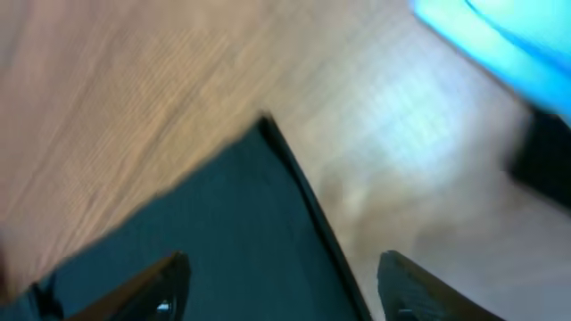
remaining stroke from the fingertips to the black fabric located at <241, 218>	8.8 centimetres
the black fabric located at <241, 218> left-right relation to gripper	Left
